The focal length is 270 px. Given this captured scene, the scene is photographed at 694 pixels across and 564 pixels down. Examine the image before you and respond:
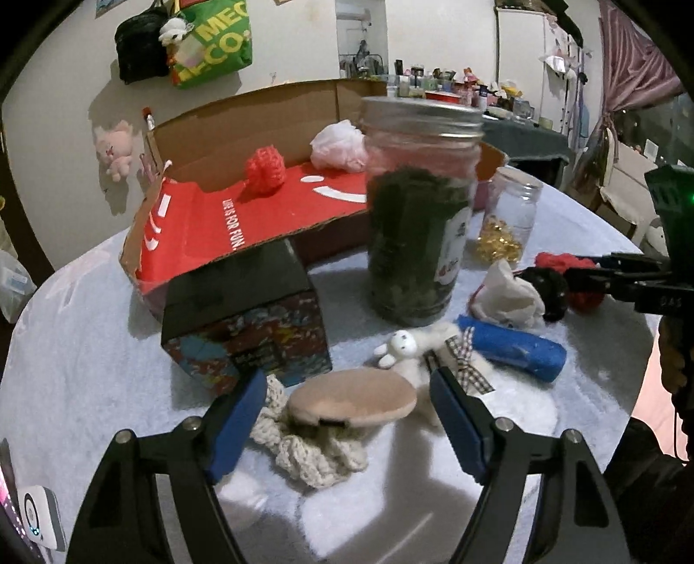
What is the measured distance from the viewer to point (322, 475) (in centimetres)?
9.3

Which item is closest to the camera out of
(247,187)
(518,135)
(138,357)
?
(138,357)

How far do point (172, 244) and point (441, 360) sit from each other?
0.247 metres

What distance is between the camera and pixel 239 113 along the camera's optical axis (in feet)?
0.945

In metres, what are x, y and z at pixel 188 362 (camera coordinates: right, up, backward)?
(-0.068, -0.026, -0.097)

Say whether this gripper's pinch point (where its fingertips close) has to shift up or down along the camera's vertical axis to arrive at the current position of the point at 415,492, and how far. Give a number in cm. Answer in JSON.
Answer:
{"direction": "down", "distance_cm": 5.4}

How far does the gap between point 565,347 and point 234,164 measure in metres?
0.447

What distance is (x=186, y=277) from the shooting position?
0.360 ft

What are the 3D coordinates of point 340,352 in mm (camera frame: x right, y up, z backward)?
(-4, -30, -154)

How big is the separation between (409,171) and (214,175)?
1.146 ft

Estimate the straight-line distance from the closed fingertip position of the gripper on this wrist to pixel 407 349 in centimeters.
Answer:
3.2

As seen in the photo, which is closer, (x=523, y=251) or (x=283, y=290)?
(x=283, y=290)

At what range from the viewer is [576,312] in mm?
157

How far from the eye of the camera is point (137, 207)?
2.955ft

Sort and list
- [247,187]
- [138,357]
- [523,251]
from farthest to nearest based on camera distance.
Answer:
1. [247,187]
2. [523,251]
3. [138,357]

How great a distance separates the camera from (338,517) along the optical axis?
9.1 centimetres

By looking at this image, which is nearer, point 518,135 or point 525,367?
point 525,367

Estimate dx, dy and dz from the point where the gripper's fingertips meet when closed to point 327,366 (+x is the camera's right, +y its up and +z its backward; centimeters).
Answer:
(-1.1, -0.1, -1.1)

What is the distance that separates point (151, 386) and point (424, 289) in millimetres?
185

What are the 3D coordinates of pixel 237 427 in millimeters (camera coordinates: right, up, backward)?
(-37, -43, -77)

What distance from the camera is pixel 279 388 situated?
0.115m

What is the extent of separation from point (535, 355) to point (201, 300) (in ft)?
0.564

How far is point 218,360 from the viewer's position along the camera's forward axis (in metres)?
0.104

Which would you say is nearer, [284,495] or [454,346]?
[284,495]

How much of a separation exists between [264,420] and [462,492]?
0.099 m

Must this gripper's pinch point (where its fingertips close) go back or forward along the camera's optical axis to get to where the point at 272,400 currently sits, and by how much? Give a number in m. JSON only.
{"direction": "back", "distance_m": 0.022}

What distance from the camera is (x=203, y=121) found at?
26.9 cm
